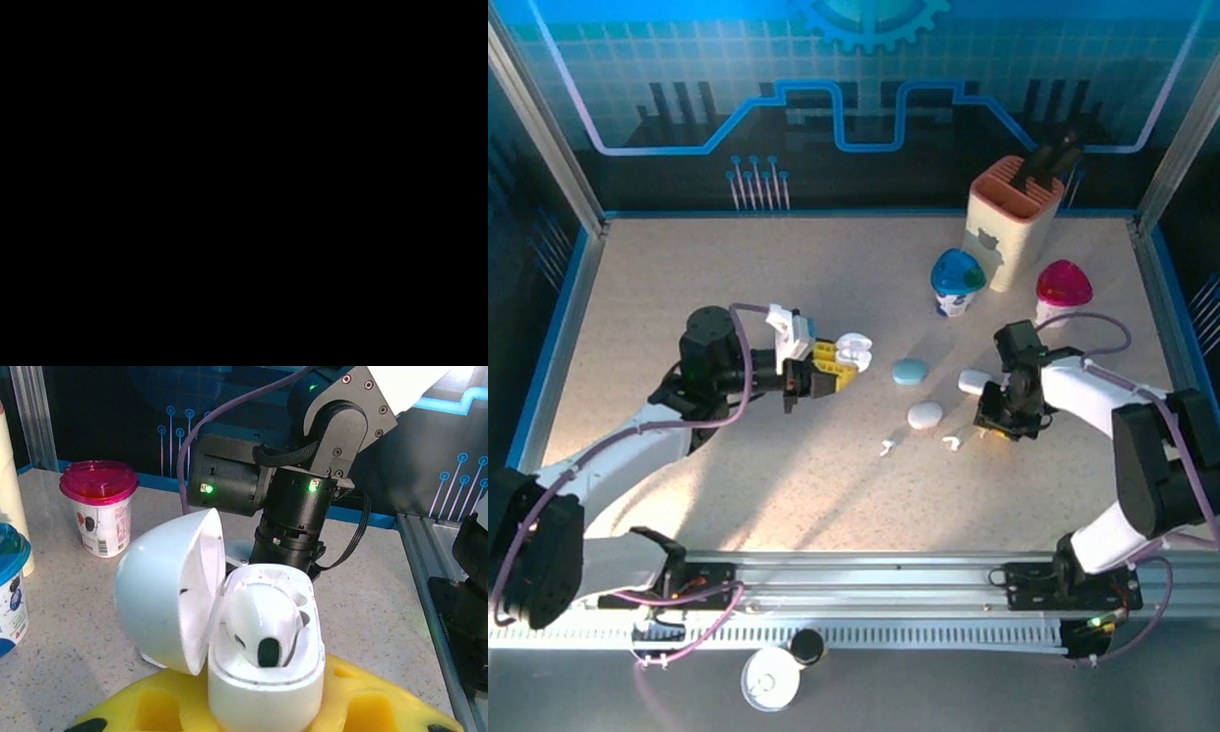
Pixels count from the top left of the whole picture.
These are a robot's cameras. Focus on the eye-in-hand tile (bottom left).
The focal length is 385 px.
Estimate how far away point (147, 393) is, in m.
0.704
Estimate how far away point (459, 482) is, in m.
0.695
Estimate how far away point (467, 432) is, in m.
0.650
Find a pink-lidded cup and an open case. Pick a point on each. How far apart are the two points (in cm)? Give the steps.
Pink-lidded cup: pixel (98, 507), depth ≈ 46.7 cm
Open case: pixel (266, 684), depth ≈ 5.8 cm
Gap across the image ≈ 20.8 cm
Depth gap = 46.7 - 5.8 = 40.9 cm
Straight-line distance = sqrt(gap across the image^2 + depth gap^2) = sqrt(20.8^2 + 40.9^2) = 45.9 cm
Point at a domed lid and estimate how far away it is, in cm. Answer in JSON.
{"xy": [167, 600], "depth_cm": 6.3}
